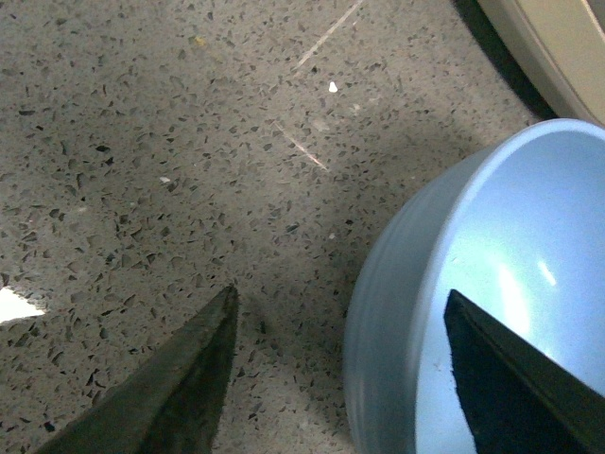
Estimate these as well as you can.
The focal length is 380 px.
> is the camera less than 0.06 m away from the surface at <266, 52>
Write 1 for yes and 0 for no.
0
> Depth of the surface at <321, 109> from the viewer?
0.131 m
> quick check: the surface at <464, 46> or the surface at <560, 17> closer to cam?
the surface at <560, 17>
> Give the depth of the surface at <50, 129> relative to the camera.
0.093 m
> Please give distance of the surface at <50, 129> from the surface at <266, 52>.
0.067 m
